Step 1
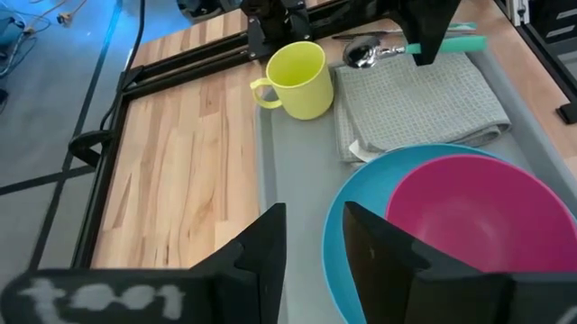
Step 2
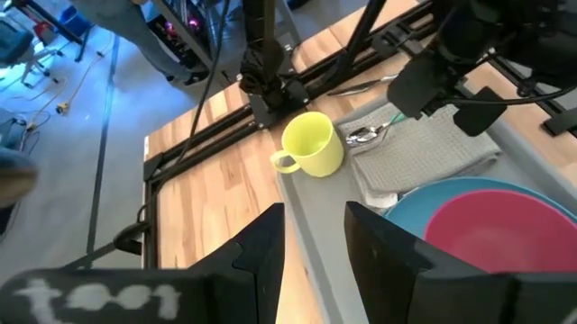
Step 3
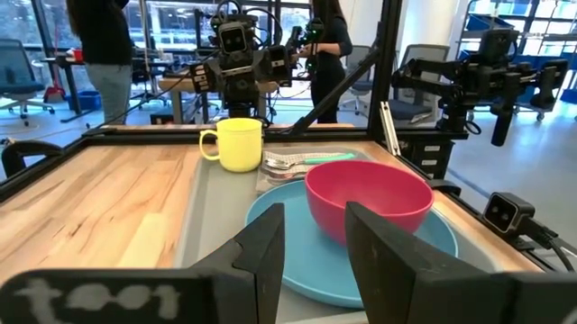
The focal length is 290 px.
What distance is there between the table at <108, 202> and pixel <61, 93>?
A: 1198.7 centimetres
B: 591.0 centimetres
B
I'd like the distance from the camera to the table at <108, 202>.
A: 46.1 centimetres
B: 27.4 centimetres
A
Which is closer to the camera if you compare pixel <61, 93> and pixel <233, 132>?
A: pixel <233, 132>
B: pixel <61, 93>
A
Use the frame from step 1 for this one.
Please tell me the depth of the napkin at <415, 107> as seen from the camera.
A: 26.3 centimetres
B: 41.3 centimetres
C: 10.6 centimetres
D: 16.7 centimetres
B
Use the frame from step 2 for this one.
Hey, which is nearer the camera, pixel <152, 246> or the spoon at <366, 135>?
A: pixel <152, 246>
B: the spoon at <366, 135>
B
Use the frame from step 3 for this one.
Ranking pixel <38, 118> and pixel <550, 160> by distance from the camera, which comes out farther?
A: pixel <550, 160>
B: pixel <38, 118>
B
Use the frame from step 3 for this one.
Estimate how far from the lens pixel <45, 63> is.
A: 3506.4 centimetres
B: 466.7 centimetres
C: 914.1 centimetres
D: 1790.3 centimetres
B
